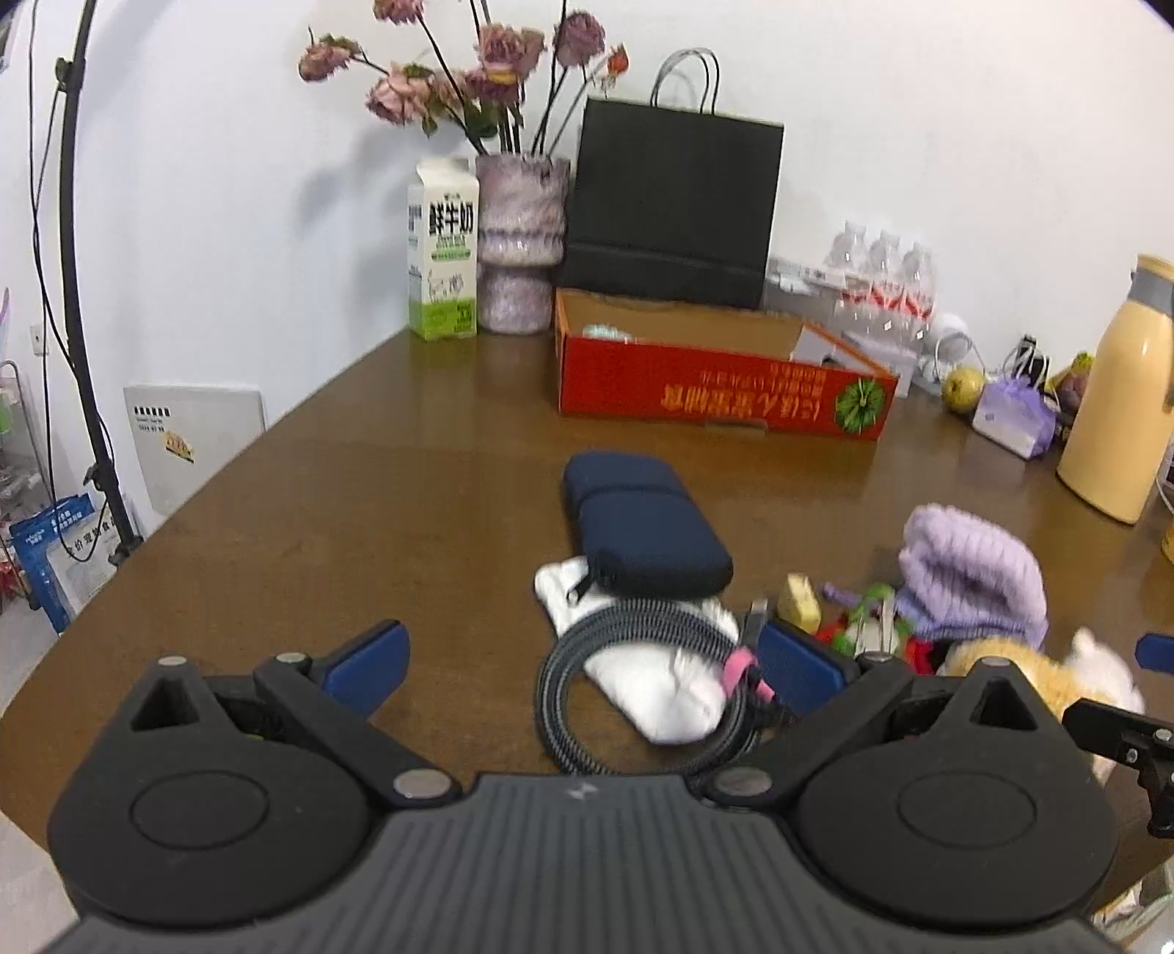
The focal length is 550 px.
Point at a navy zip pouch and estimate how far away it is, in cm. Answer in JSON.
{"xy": [646, 541], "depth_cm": 25.8}
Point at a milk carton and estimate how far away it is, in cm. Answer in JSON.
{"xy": [442, 203], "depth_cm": 57.5}
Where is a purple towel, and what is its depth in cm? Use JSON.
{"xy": [972, 577], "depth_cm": 23.9}
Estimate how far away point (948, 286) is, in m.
0.70
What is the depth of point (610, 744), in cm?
19.4
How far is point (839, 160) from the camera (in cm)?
63.7
